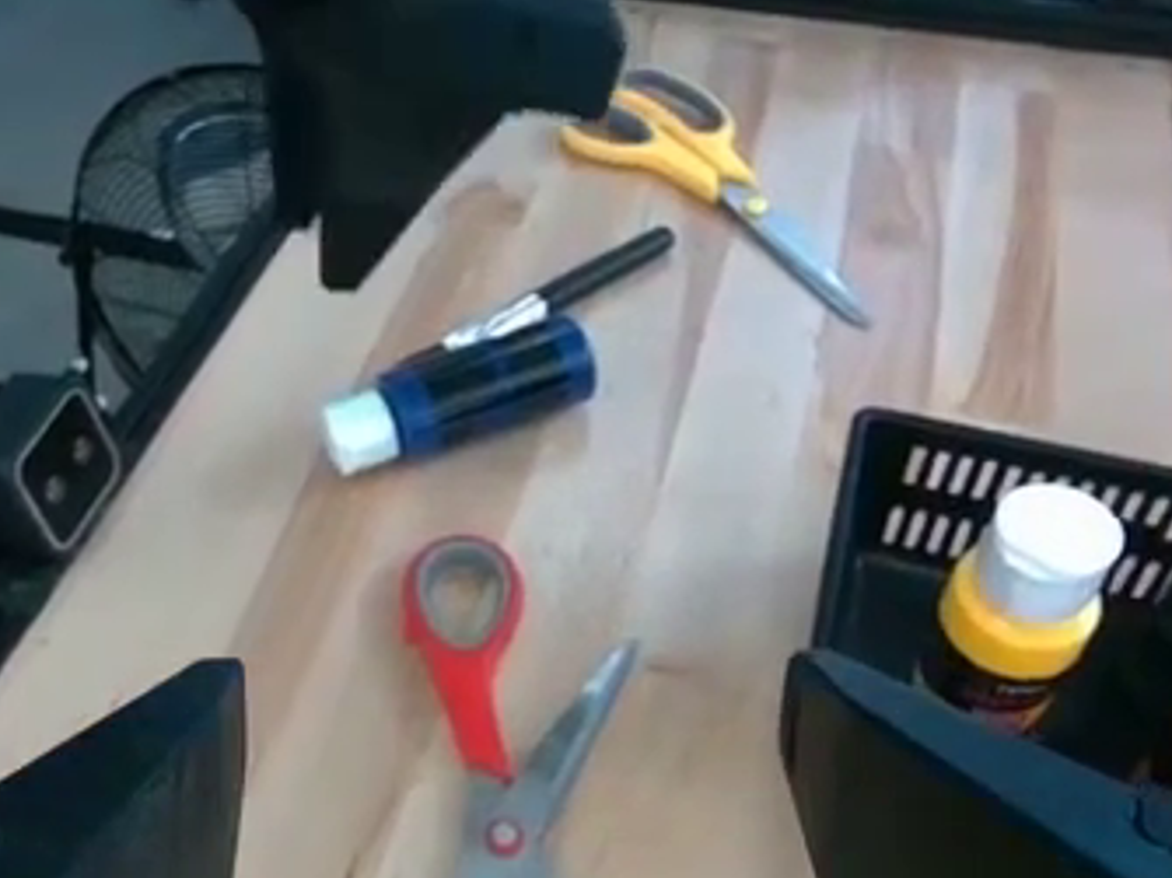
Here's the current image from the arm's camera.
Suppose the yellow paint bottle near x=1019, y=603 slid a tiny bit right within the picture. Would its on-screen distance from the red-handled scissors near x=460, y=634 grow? Yes
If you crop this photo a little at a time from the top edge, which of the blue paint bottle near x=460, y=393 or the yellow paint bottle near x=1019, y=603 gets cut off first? The blue paint bottle
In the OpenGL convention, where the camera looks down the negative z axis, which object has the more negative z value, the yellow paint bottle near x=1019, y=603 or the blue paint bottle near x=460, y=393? The blue paint bottle
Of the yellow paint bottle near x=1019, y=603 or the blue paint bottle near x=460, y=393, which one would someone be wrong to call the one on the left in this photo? The yellow paint bottle
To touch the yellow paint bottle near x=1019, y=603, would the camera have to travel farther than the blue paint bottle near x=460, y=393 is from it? No
